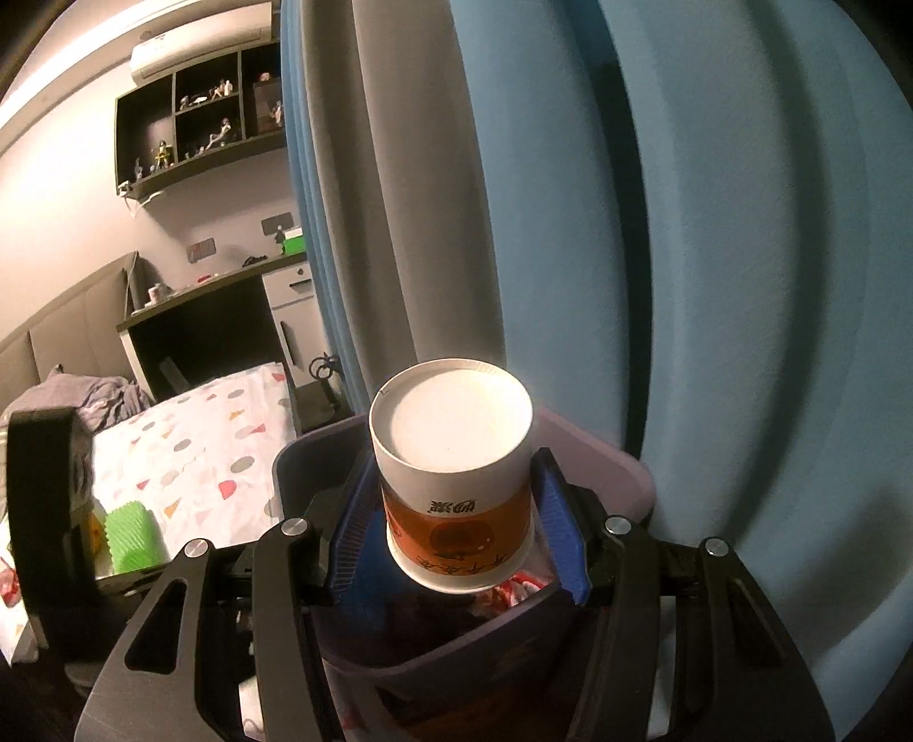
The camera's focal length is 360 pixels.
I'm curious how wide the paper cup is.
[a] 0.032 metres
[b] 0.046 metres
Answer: b
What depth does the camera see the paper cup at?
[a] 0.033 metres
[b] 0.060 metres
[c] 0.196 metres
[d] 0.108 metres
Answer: d
